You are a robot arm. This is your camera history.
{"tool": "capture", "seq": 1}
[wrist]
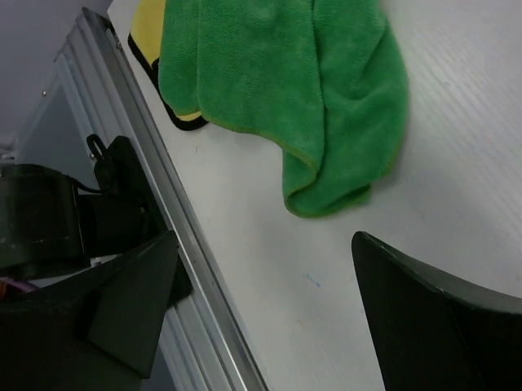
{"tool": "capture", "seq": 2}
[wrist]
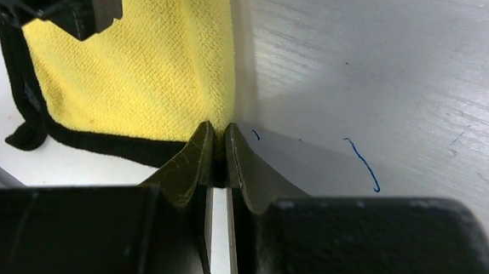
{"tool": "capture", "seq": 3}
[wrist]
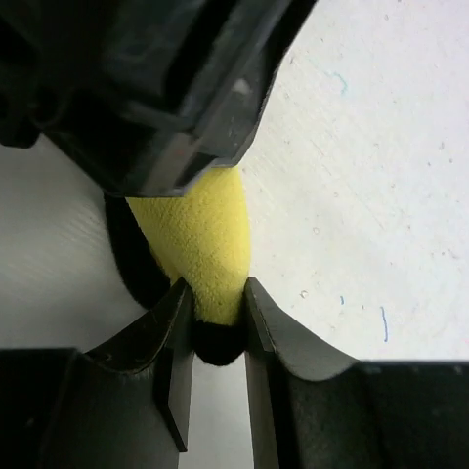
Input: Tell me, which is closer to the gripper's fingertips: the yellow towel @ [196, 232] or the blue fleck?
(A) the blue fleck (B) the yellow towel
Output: B
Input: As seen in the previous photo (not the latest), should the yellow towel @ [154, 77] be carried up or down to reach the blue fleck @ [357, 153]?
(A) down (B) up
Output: A
